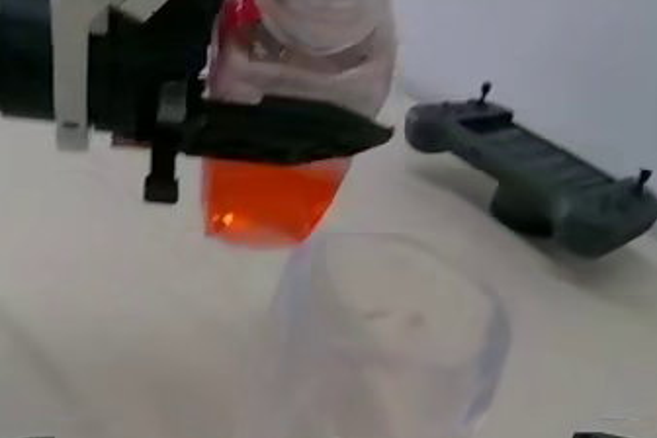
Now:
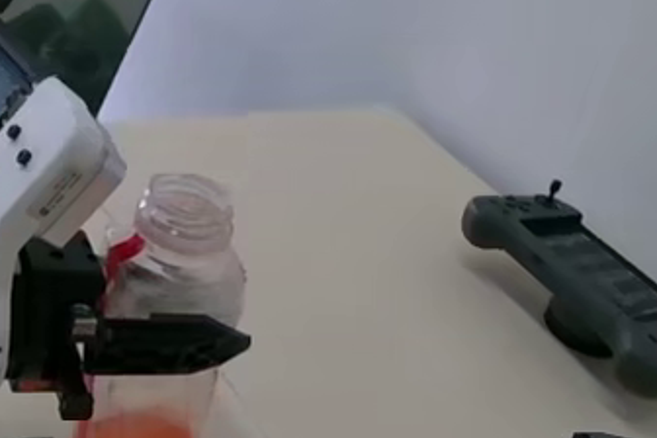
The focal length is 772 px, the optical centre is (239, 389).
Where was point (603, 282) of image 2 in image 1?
[539, 164]
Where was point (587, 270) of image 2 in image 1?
[523, 156]
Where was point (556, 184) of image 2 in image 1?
[486, 86]
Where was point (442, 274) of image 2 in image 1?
[392, 182]
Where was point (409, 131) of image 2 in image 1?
hidden
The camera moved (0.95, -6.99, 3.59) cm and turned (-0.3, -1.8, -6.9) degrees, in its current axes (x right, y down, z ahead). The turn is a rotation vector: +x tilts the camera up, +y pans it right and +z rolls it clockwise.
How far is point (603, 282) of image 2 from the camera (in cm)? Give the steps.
In image 1: (539, 164)
Lens distortion: small
Without the rotation = (539, 164) rotated by (0.3, 1.8, 6.9) degrees = (593, 196)
Shift in y = 196 - 282 = -86 px
Pixels from centre = 196 - 389 = -193 px
Depth = (focal length * move down - pixels from centre * move ahead) / shift = (772 * (-6.99) - (-193) * 3.59) / (-86) = (-5396.28 - (-692.87)) / (-86) = -4703.41 / (-86) = 54.7 cm
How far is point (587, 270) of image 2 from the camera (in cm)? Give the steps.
In image 1: (523, 156)
Lens distortion: small
Without the rotation = (523, 156) rotated by (0.3, 1.8, 6.9) degrees = (578, 186)
Shift in y = 186 - 270 = -84 px
Pixels from centre = 186 - 389 = -203 px
Depth = (focal length * move down - pixels from centre * move ahead) / shift = (772 * (-6.99) - (-203) * 3.59) / (-84) = (-5396.28 - (-728.77)) / (-84) = -4667.51 / (-84) = 55.6 cm
